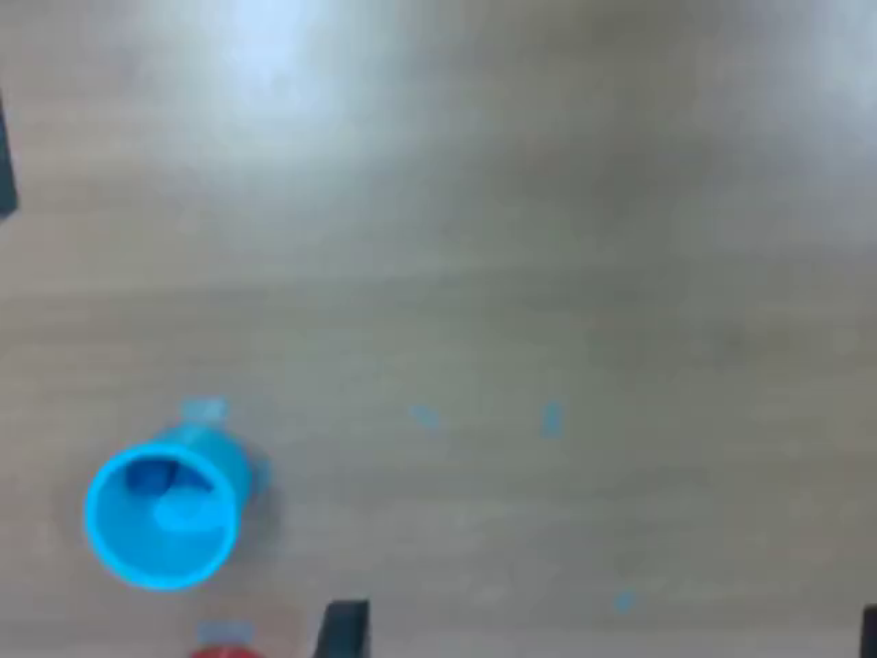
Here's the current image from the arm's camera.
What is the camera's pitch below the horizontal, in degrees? 77
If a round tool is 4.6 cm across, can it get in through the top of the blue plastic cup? Yes.
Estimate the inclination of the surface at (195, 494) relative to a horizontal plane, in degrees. 1
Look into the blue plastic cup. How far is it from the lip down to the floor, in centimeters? 7.1
